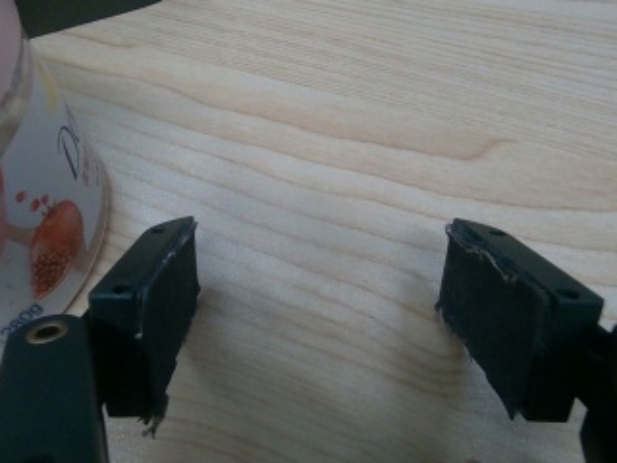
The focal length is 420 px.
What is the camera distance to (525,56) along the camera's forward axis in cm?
16.1

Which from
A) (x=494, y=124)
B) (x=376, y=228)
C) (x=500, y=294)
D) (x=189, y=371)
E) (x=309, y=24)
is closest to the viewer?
(x=500, y=294)

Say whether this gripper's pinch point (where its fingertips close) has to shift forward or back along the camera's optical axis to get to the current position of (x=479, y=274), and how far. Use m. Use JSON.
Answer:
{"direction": "back", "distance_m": 0.031}

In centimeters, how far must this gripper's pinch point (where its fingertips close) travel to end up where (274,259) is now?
1.0

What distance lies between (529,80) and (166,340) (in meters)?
0.15

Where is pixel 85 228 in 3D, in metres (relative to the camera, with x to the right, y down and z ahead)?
(-0.059, -0.001, 0.106)

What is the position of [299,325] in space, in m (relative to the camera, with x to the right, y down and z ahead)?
(-0.002, 0.024, 0.106)

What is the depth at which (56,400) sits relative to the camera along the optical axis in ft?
0.16

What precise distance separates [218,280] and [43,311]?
0.04 m

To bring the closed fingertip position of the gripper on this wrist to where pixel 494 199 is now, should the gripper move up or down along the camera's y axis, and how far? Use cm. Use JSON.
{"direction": "up", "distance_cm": 1.8}

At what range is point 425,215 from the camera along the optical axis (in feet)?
0.41

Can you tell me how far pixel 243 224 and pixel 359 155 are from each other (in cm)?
4.3

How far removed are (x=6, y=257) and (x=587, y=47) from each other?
0.20 m

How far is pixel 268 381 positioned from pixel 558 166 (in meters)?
0.11

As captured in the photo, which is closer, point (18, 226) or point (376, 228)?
point (18, 226)

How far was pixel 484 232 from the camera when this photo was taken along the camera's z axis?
0.293ft

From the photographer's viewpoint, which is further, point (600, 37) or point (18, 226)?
point (600, 37)

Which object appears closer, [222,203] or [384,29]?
[222,203]

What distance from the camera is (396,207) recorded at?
125 millimetres

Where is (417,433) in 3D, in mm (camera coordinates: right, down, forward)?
(24, 45, 96)

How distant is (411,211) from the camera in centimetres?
12.4

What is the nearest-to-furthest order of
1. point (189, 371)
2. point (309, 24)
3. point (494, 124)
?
point (189, 371) → point (494, 124) → point (309, 24)

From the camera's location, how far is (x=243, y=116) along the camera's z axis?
13.9 cm

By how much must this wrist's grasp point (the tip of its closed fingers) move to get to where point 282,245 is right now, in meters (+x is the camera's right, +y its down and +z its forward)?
(-0.008, -0.004, 0.004)

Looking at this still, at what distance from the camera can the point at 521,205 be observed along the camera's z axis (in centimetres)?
12.8

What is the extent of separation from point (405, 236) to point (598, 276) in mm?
52

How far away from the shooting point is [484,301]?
8.0 cm
